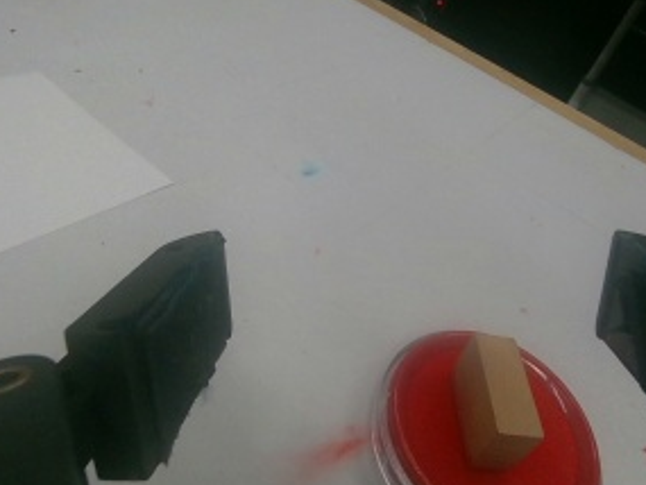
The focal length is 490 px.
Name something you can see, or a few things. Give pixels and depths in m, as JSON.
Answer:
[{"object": "small wooden stamp block", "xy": [497, 400], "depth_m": 0.137}]

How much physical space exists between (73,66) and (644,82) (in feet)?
5.076

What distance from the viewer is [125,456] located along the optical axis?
6.7 centimetres

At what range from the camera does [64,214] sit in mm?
206

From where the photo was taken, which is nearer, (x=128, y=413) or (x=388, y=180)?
(x=128, y=413)

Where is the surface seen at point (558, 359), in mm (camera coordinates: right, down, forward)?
(105, 52, 209)

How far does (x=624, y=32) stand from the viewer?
1.317m

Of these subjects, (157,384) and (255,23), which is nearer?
(157,384)

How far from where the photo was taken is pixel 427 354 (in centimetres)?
17.5

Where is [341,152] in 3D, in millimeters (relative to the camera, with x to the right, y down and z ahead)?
(11, -52, 286)

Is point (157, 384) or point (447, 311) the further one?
point (447, 311)

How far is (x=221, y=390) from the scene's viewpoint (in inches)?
6.50

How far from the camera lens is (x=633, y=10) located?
127.3cm

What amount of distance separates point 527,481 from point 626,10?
1569mm

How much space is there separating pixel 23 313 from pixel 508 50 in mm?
1682

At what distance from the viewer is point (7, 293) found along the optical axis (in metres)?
0.175

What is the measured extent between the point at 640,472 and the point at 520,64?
5.299 ft

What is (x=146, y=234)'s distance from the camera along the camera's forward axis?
207 mm
